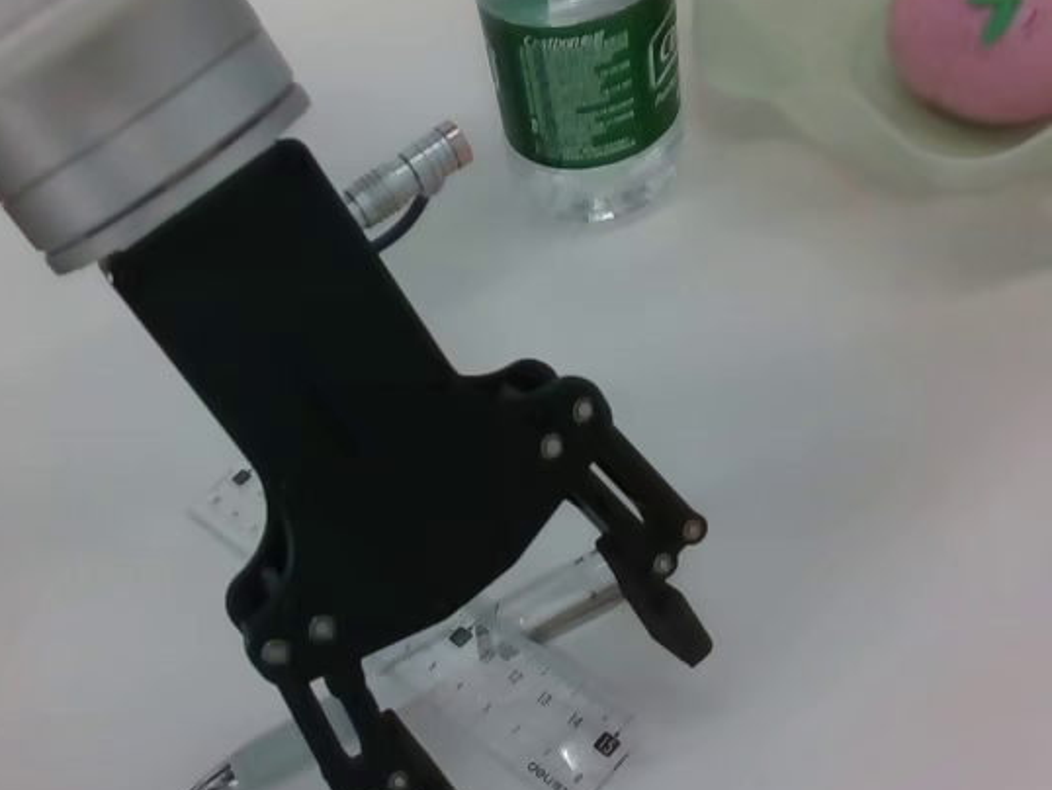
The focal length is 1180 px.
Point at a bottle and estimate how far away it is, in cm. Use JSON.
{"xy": [579, 75], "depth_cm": 35.2}
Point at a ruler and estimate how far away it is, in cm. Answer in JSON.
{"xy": [552, 724], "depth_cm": 30.4}
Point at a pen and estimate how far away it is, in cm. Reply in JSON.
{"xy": [247, 769], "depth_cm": 30.7}
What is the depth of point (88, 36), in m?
0.171
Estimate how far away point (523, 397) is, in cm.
21.9
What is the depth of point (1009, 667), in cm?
29.0
